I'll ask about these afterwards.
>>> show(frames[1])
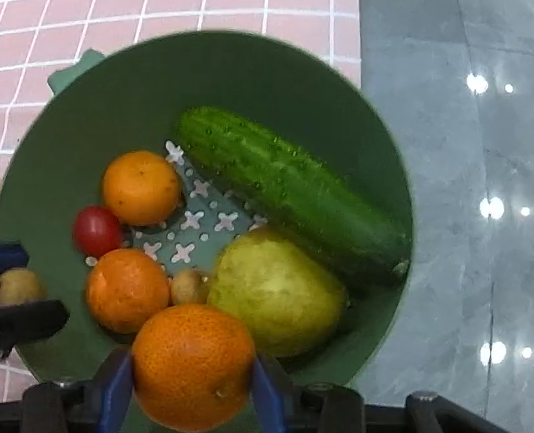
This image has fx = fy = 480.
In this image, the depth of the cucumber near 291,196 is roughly 20.0 centimeters.
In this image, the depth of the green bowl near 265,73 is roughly 23.1 centimeters.
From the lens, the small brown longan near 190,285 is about 24.6 centimeters away.
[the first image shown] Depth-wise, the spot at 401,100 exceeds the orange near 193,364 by 61.7 centimeters.
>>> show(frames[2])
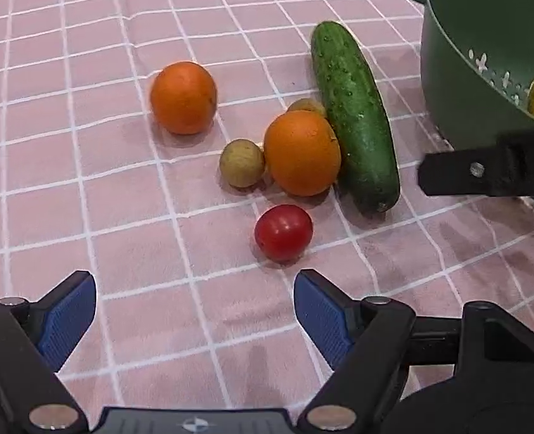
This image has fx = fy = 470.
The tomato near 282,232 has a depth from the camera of 23.3 centimeters.
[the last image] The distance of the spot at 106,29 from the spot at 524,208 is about 33.4 centimeters.
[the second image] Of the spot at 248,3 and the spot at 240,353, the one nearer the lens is the spot at 240,353.
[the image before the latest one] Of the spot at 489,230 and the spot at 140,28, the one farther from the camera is the spot at 489,230.
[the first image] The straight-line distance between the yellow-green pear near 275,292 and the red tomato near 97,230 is 10.9 centimeters.
